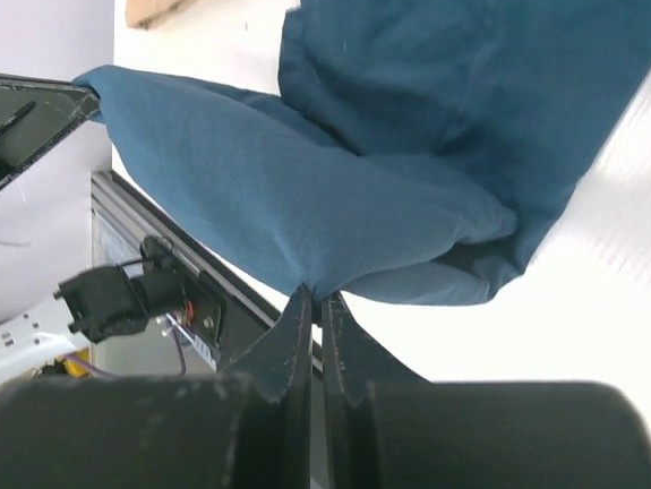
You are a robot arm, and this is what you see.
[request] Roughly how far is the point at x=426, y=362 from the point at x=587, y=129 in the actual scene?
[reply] 214 mm
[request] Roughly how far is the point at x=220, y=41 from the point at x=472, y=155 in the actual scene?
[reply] 310 mm
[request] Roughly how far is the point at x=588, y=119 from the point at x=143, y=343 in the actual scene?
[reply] 734 mm
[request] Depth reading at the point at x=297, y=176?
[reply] 181 mm
